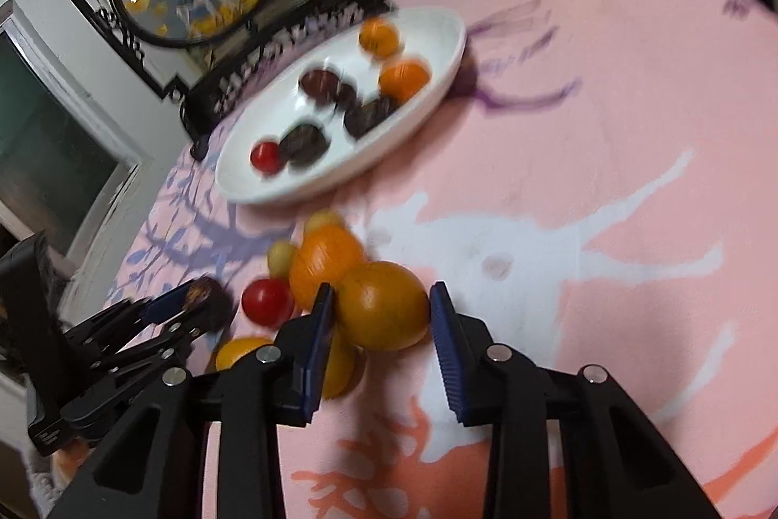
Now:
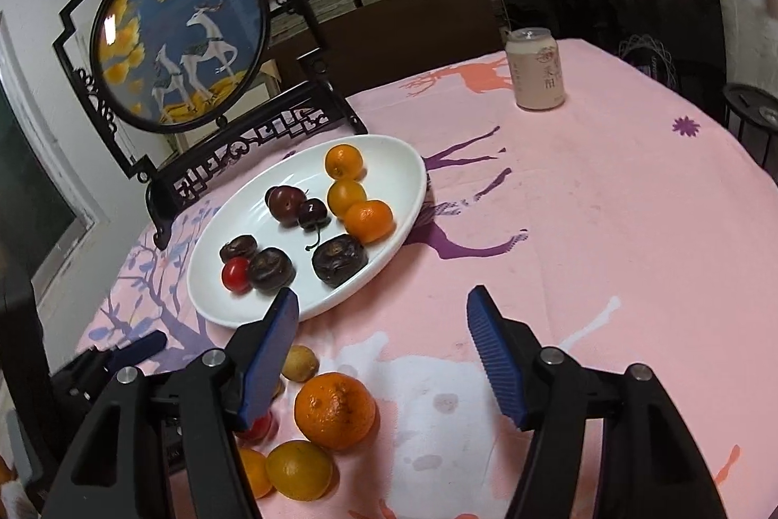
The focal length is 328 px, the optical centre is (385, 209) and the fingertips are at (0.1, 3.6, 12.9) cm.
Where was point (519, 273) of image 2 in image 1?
[577, 118]
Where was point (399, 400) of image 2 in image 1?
[440, 266]
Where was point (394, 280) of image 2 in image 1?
[436, 136]
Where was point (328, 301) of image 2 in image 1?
[357, 158]
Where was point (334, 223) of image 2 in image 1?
[368, 94]
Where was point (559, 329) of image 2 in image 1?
[627, 179]
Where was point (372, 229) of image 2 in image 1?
[406, 85]
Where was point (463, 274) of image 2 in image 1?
[513, 124]
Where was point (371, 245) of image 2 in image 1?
[409, 105]
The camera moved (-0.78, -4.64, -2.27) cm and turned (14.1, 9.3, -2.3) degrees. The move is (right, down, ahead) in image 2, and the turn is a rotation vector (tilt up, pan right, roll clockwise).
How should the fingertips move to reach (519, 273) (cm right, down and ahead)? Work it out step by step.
In image 1: (577, 118)
Lens distortion: too large to triangulate
Estimated depth ≈ 20.0 cm
Right of the camera ≈ 8.9 cm
Down from the camera ≈ 4.2 cm
From the fingertips = (right, down, depth) − fingertips = (8.9, 4.2, 20.0) − (0.1, 3.6, 12.9) = (8.8, 0.6, 7.1) cm
If I closed now, would that point be between the fingertips? no
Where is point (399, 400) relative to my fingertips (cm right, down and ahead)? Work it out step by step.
In image 1: (440, 266)
Lens distortion: too large to triangulate
Estimated depth ≈ 16.5 cm
Right of the camera ≈ 0.8 cm
Down from the camera ≈ 11.0 cm
From the fingertips = (right, down, depth) − fingertips = (0.8, 11.0, 16.5) − (0.1, 3.6, 12.9) = (0.7, 7.4, 3.6) cm
If I closed now, would that point be between the fingertips? no
